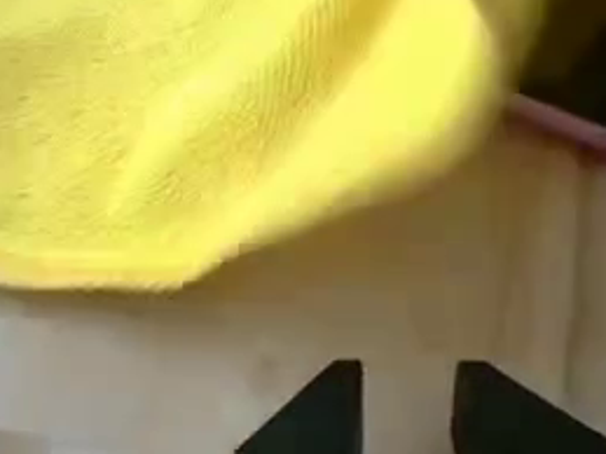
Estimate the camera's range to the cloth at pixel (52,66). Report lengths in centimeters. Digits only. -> 17.0
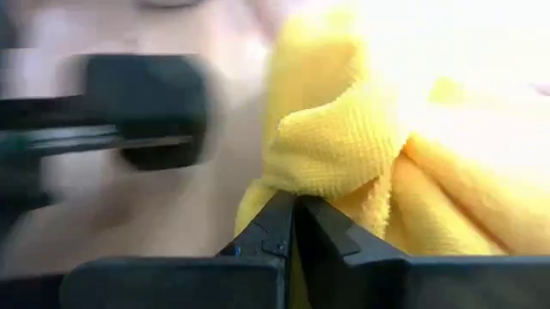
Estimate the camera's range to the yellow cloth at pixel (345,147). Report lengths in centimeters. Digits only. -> 10.2
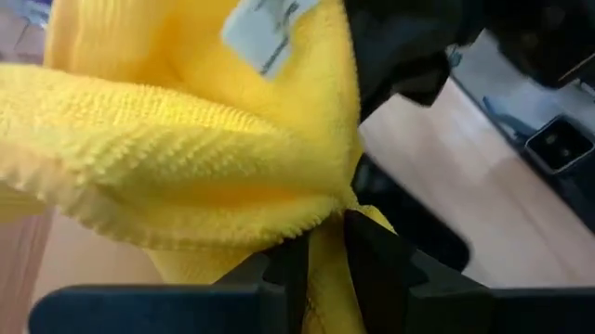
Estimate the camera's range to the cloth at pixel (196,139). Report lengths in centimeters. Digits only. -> 7.6
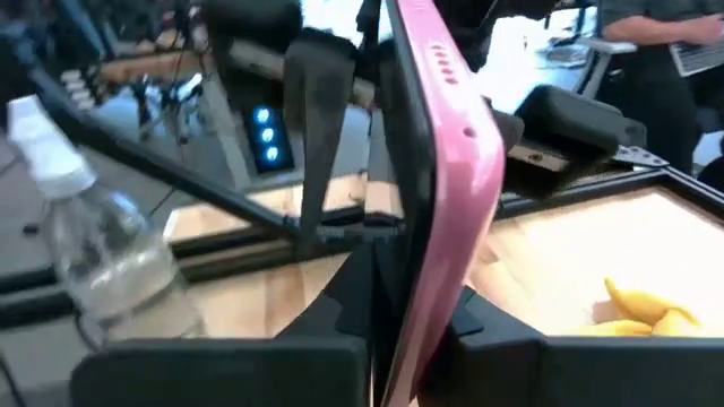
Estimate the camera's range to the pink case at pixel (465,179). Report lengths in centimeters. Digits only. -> 5.0
